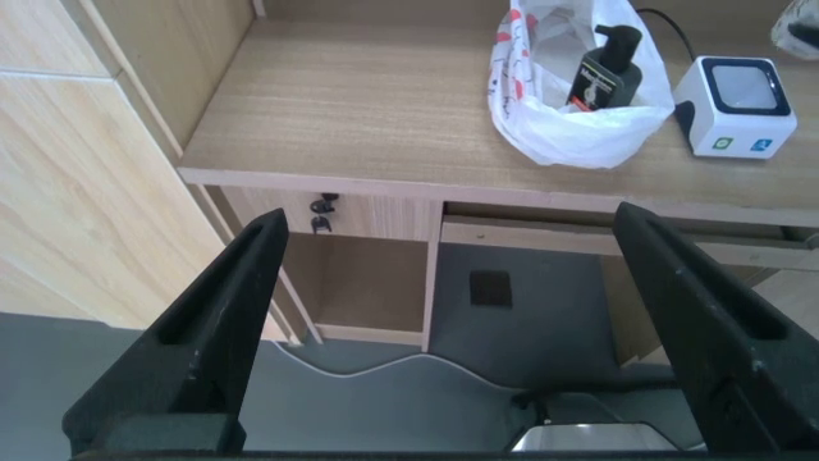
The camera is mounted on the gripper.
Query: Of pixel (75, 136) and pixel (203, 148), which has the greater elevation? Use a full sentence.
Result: Of pixel (75, 136) and pixel (203, 148), pixel (75, 136) is higher.
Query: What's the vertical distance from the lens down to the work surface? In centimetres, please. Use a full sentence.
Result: The lens's height over the work surface is 36.1 cm.
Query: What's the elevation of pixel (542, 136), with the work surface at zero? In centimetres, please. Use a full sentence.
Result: Measured up from the work surface, pixel (542, 136) is at 5.1 cm.
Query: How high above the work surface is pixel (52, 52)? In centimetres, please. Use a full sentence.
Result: Pixel (52, 52) is 12.8 cm above the work surface.
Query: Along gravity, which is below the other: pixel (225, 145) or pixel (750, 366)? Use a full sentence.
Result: Of pixel (225, 145) and pixel (750, 366), pixel (225, 145) is lower.
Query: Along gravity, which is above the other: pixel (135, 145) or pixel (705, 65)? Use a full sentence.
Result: Of pixel (135, 145) and pixel (705, 65), pixel (705, 65) is higher.
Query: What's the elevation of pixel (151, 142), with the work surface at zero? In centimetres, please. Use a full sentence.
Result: Measured up from the work surface, pixel (151, 142) is at 2.4 cm.
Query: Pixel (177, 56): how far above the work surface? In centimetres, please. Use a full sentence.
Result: Pixel (177, 56) is 7.0 cm above the work surface.
